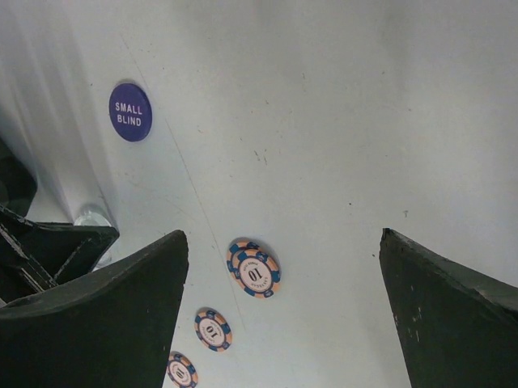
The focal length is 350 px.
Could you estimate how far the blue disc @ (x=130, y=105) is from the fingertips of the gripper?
The separation between the fingertips and the blue disc @ (x=130, y=105) measures 20.7 cm.
